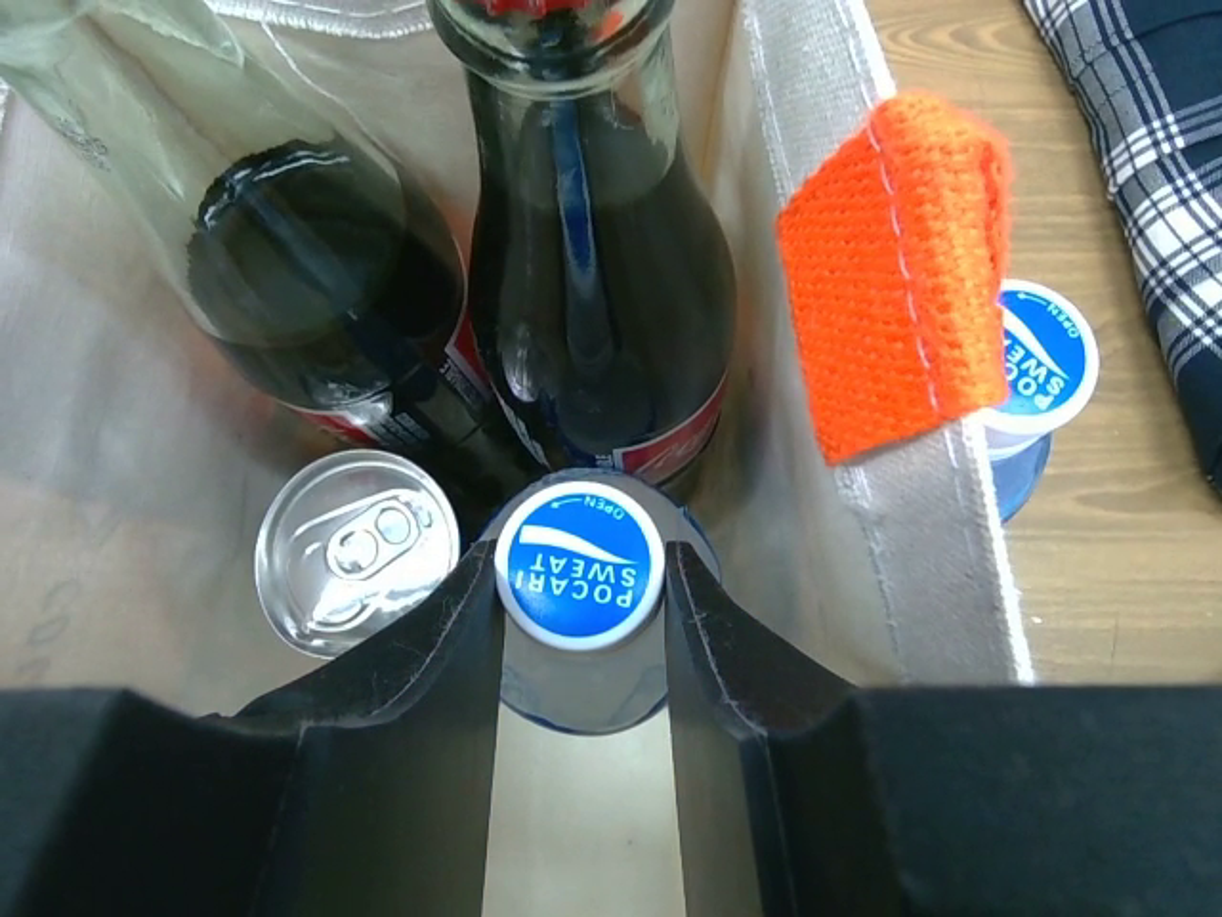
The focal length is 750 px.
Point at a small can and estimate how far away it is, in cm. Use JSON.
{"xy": [358, 543], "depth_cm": 19.2}
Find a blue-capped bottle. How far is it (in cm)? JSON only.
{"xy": [1051, 339], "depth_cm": 13.4}
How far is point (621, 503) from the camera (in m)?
0.130
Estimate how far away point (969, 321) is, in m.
0.081
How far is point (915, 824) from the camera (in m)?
0.034
